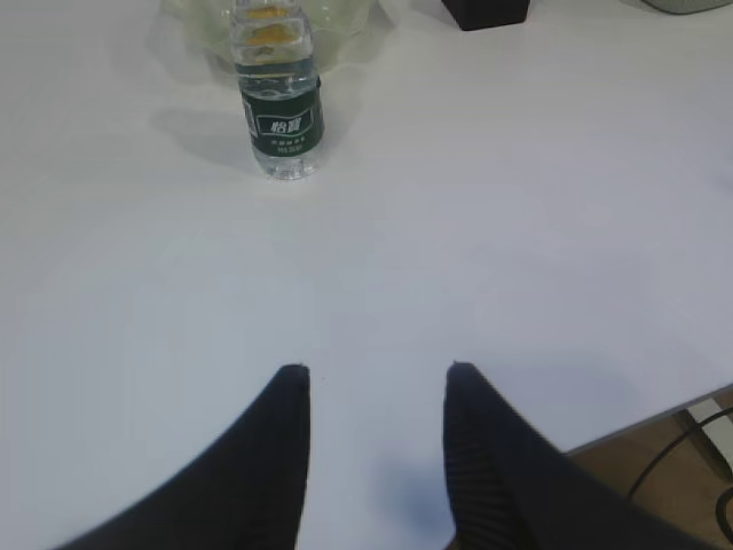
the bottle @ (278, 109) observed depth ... 410 mm
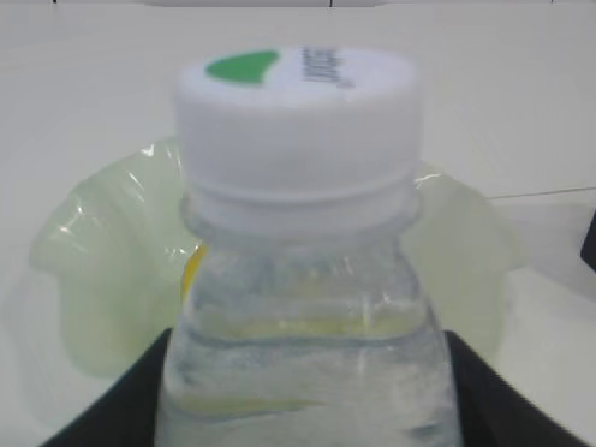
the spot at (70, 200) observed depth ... 283 mm
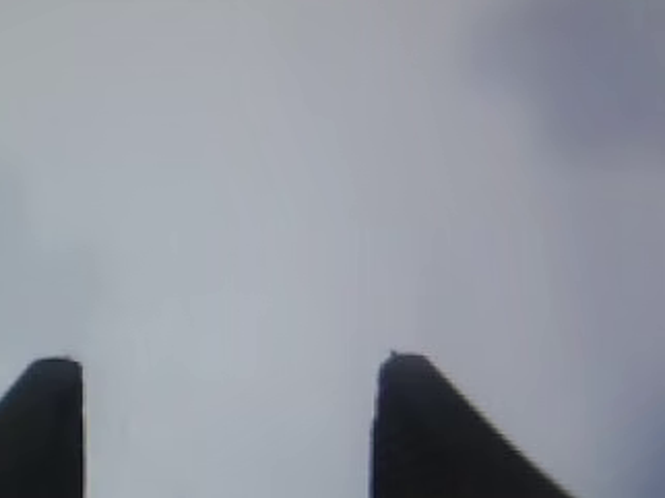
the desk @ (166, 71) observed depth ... 350 mm
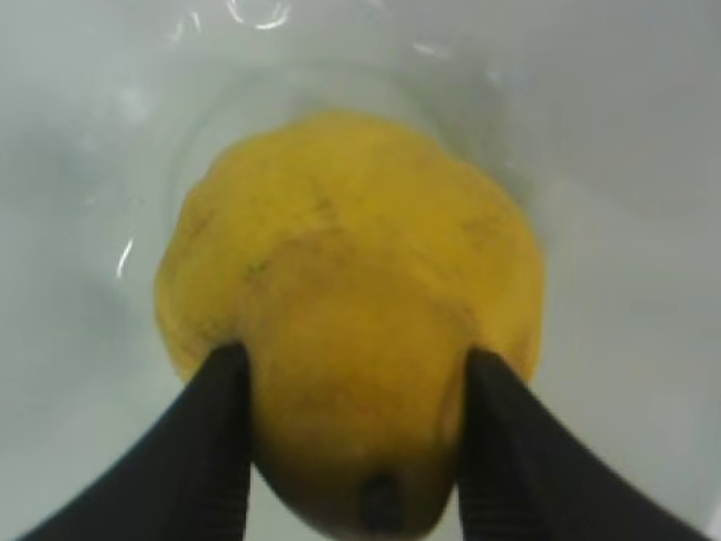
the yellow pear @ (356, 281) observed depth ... 104 mm
